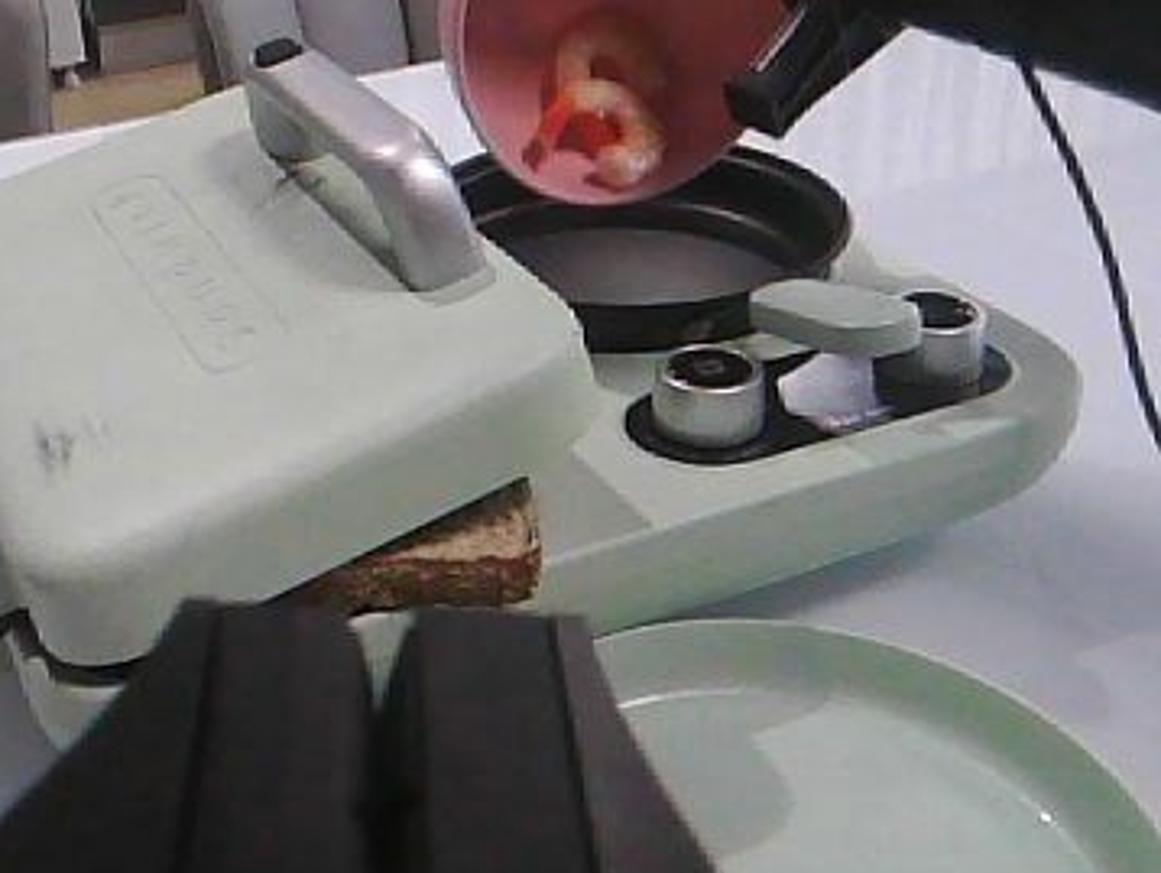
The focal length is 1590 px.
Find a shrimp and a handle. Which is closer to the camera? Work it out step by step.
Shrimp: pixel (624, 160), depth: about 56.0 cm
Handle: pixel (306, 105), depth: about 48.3 cm
Depths: 48.3 < 56.0
Closer: handle
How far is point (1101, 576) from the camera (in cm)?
51.6
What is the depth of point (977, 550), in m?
0.532
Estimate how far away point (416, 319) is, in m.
0.435
